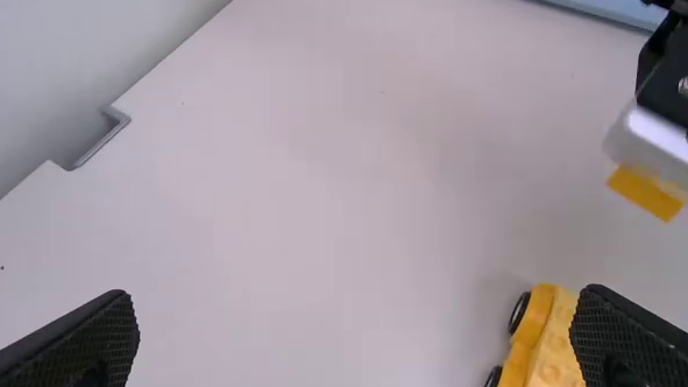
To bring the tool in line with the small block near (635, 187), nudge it right.
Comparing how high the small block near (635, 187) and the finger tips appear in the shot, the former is higher.
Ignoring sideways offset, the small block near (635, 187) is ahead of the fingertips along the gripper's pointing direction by 4.5 in.
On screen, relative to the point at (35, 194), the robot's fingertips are lower.
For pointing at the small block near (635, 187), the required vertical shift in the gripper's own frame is down.
